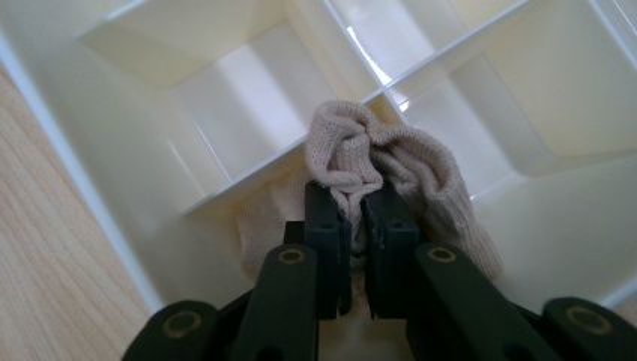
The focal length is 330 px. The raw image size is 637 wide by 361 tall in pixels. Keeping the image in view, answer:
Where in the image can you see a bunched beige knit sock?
[361,154]

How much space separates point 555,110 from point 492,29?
45 mm

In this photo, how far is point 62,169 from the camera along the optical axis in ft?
0.447

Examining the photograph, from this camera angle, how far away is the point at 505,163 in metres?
0.135

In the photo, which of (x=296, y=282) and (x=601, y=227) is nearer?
(x=296, y=282)

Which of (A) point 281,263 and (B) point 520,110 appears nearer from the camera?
(A) point 281,263

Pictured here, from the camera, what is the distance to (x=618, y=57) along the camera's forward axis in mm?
93

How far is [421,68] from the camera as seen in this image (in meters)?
0.094

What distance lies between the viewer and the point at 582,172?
0.117m

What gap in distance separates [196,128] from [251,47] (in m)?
0.041

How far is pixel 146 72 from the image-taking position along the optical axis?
120 mm

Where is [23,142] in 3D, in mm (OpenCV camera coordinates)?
(-124, -16, 137)

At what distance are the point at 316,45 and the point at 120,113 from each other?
0.240 feet

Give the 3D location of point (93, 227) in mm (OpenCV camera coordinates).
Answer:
(-93, 20, 135)

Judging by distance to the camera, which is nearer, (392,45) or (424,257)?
(424,257)

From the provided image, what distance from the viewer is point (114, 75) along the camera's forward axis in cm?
10.3

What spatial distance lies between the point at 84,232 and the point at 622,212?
202 millimetres

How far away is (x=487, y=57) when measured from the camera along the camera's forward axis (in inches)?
5.34
